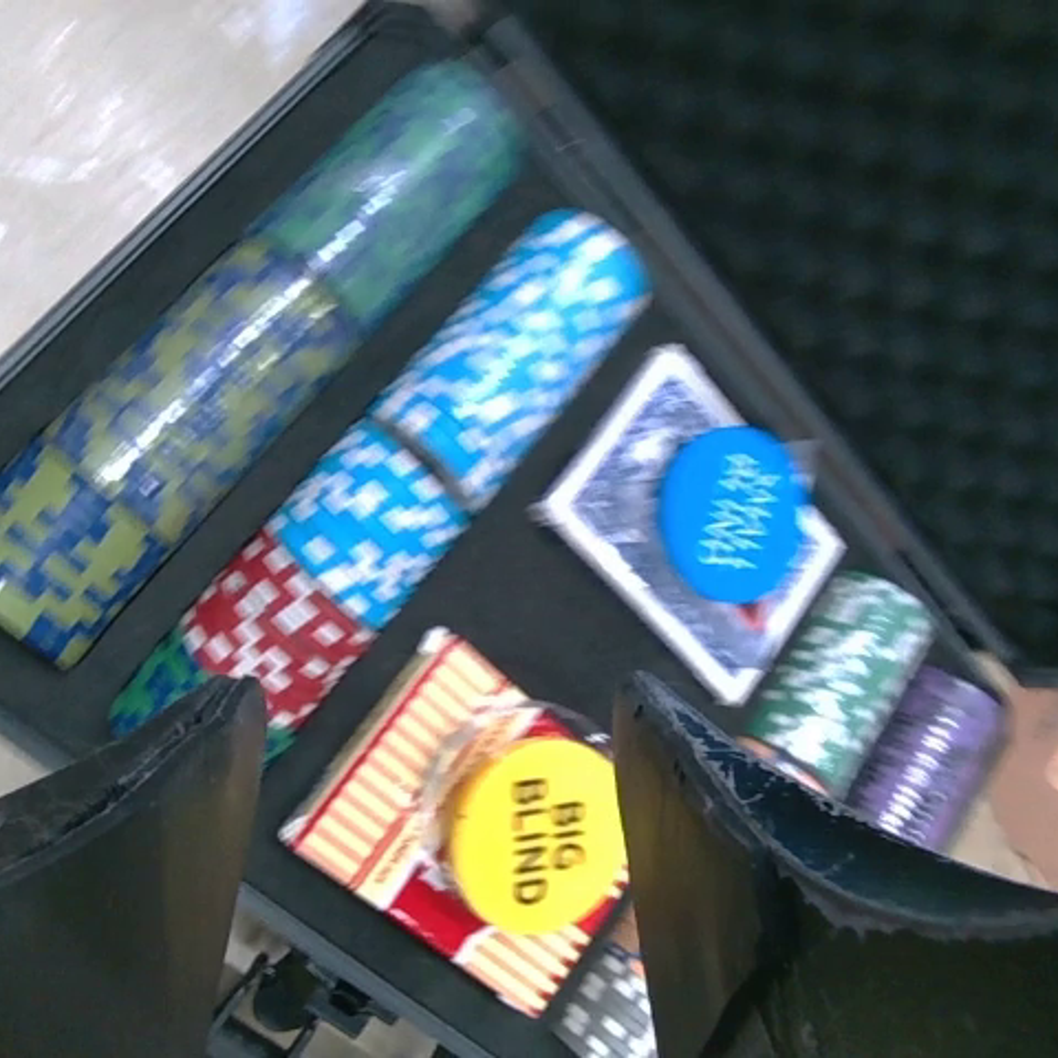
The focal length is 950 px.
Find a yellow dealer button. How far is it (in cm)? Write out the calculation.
Pixel: (532, 847)
Edge pixels: (520, 744), (547, 930)
Size in pixels = sqrt((547 - 520)^2 + (930 - 744)^2) = 188 px
Real size ≈ 4.9 cm
Depth = focal length * real size / size in pixels = 950 * 4.9 / 188 = 24.8 cm
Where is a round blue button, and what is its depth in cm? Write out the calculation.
Pixel: (728, 490)
Edge pixels: (731, 428), (731, 602)
Size in pixels = 602 - 428 = 174 px
Real size ≈ 4.9 cm
Depth = focal length * real size / size in pixels = 950 * 4.9 / 174 = 26.8 cm
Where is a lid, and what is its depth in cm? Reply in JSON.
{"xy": [1039, 214], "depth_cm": 29.0}
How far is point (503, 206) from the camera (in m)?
0.259
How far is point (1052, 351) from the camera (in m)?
0.311
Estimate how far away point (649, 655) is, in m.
0.279
